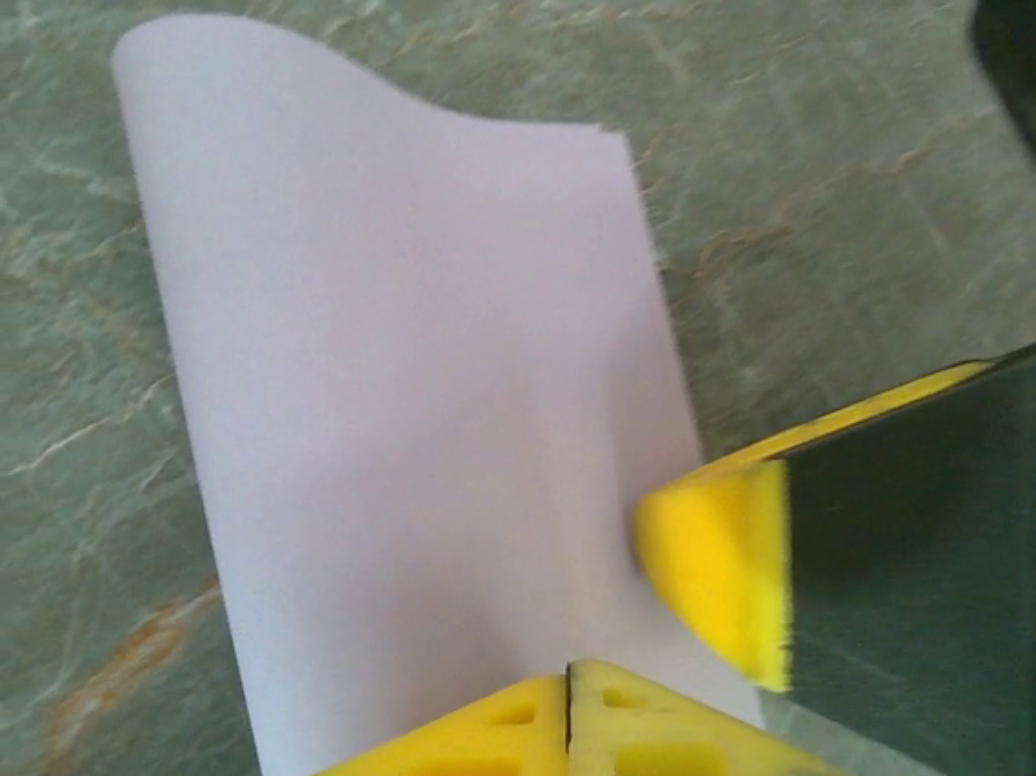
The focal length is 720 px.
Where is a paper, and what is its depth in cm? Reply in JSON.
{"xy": [433, 395], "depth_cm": 11.9}
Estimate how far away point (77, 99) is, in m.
0.11
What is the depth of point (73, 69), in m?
0.11
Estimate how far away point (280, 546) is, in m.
0.10
